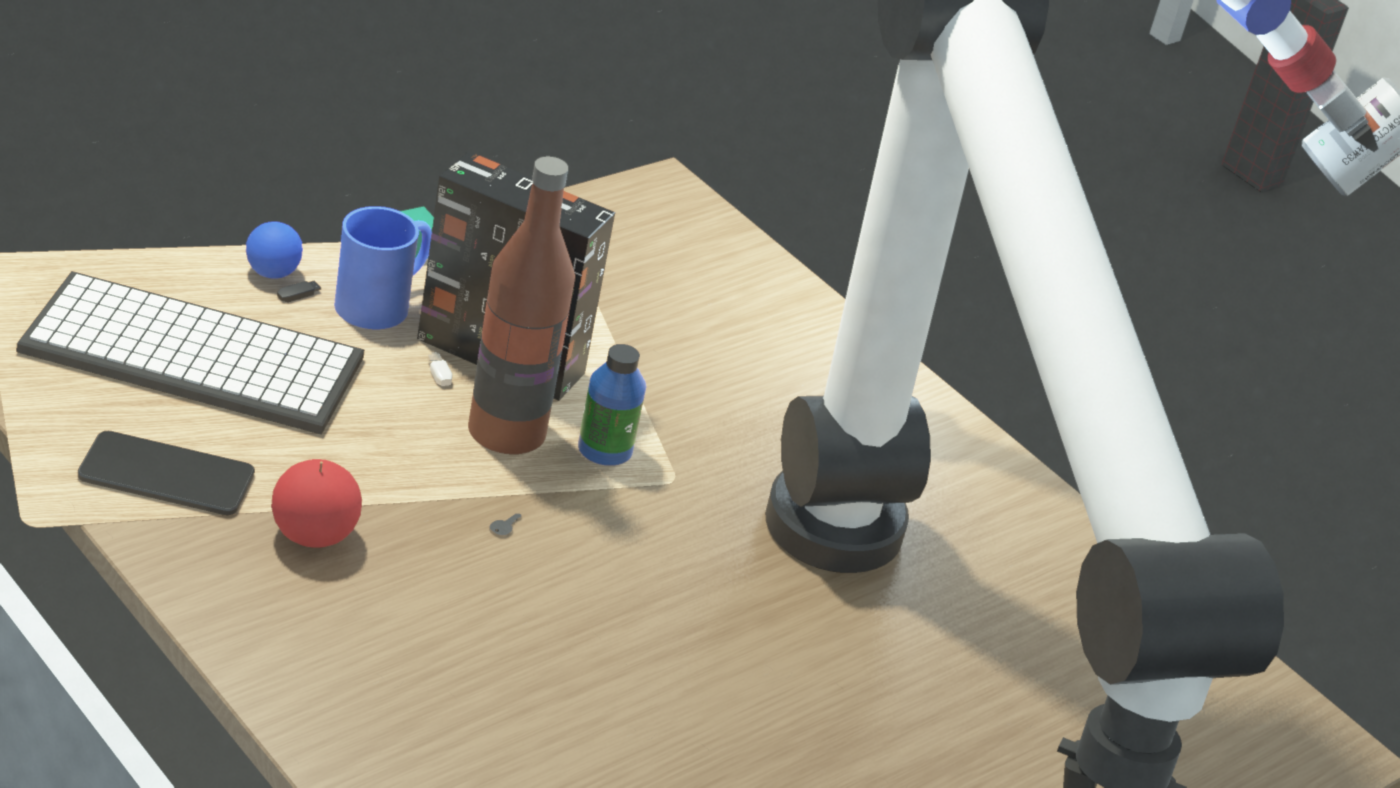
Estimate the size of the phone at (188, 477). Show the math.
Real span ≈ 14.7 cm
Endpoints: (87, 454), (246, 491)
Span in the image = sqrt((246 - 87)^2 + (491 - 454)^2) = 163 px
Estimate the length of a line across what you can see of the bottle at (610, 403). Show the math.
Real span ≈ 5.3 cm
Endpoints: (586, 399), (641, 410)
Span in the image = sqrt((641 - 586)^2 + (410 - 399)^2) = 56 px
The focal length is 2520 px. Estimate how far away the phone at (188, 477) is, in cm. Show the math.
Depth = focal length * real span / span in the image = 2520 * 14.7 / 163 = 227.3 cm
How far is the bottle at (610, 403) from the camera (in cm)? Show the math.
Depth = focal length * real span / span in the image = 2520 * 5.3 / 56 = 238.5 cm
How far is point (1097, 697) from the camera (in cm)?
225.8
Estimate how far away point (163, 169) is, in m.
4.245
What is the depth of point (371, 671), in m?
2.121
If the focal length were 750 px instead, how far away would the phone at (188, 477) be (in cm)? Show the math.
Depth = focal length * real span / span in the image = 750 * 14.7 / 163 = 67.6 cm
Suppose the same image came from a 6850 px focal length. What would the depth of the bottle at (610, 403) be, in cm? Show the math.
Depth = focal length * real span / span in the image = 6850 * 5.3 / 56 = 648.3 cm
